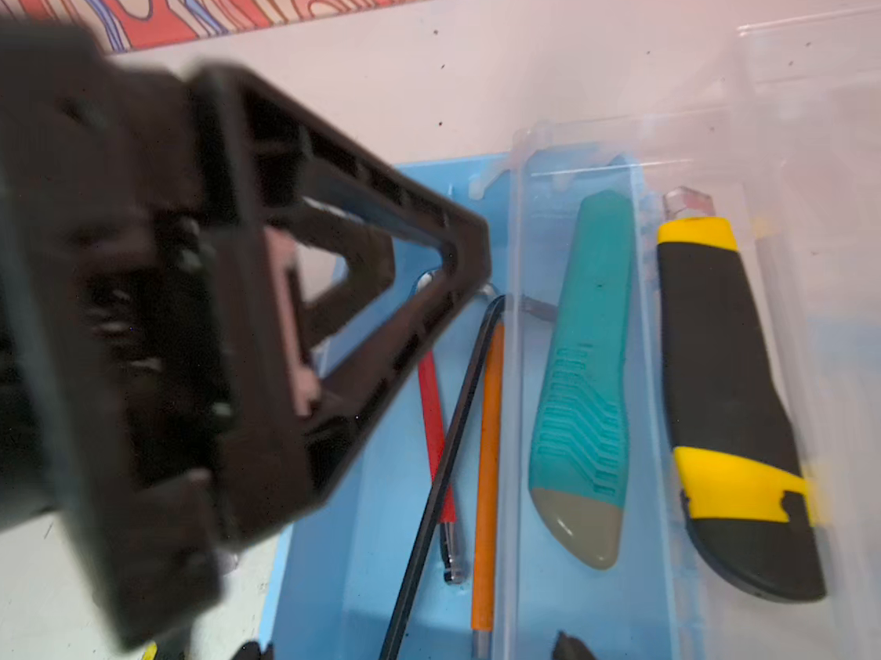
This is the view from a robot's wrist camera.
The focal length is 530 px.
Query: Copying the photo's arrangement of the yellow-and-black utility knife seen at (x=752, y=531) and the teal utility knife seen at (x=579, y=450) onto a shelf, which side would the teal utility knife seen at (x=579, y=450) occupy, left or right?
[A] right
[B] left
Result: B
Query: If the picture were mirrored horizontally, on which side of the teal utility knife seen at (x=579, y=450) would the yellow-and-black utility knife seen at (x=752, y=531) show up, left or right?
[A] right
[B] left
Result: B
